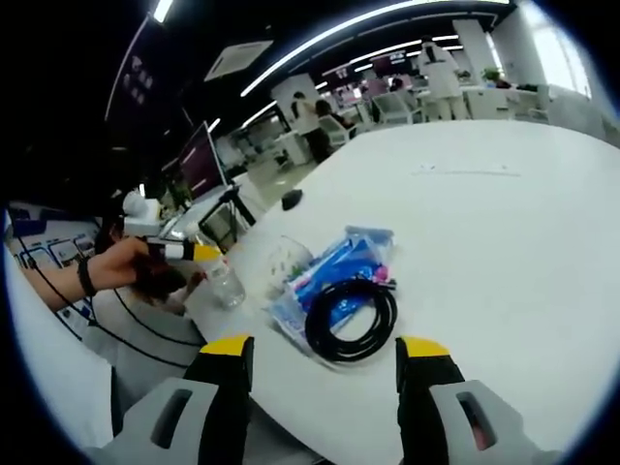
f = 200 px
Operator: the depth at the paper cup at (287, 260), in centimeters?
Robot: 32.3 cm.
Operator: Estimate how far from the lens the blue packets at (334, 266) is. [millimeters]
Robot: 291 mm.
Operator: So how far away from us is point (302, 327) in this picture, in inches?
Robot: 10.3 in.
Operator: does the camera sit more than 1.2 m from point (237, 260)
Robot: No.
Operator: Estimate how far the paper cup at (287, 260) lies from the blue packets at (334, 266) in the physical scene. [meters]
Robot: 0.080 m.
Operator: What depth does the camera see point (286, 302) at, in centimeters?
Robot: 30.2 cm.
